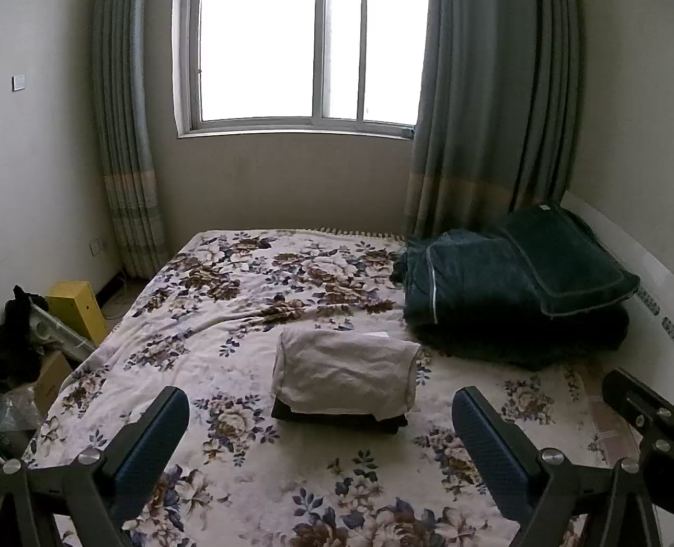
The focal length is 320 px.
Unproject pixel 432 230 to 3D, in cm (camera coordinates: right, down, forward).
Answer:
(48.6, -22.0, 156.1)

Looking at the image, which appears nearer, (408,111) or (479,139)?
(479,139)

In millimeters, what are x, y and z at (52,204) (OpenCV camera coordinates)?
(-1555, -421, 1204)

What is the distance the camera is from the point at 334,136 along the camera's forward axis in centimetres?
147.0

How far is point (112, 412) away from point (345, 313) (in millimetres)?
774

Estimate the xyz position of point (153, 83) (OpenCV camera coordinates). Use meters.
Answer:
(-0.979, -1.075, 1.312)

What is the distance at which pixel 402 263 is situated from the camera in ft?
3.965

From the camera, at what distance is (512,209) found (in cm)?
144.6

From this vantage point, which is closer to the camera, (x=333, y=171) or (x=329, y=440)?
(x=329, y=440)

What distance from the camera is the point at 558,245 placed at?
0.919 meters

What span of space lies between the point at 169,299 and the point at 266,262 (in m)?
0.410

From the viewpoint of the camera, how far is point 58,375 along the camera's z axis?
3.234 feet

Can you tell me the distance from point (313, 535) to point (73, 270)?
1919mm

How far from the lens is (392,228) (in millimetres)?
1657

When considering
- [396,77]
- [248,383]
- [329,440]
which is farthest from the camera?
[396,77]

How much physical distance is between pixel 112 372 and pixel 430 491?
906 millimetres

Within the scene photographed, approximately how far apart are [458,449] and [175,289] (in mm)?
1068

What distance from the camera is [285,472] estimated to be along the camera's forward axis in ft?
1.884

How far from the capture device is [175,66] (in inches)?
50.93

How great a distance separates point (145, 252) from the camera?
1775mm

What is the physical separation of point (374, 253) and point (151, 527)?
122.4 cm

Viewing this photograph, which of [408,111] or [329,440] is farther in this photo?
[408,111]

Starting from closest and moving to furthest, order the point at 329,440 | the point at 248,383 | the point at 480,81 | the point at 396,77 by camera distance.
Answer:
1. the point at 329,440
2. the point at 248,383
3. the point at 480,81
4. the point at 396,77
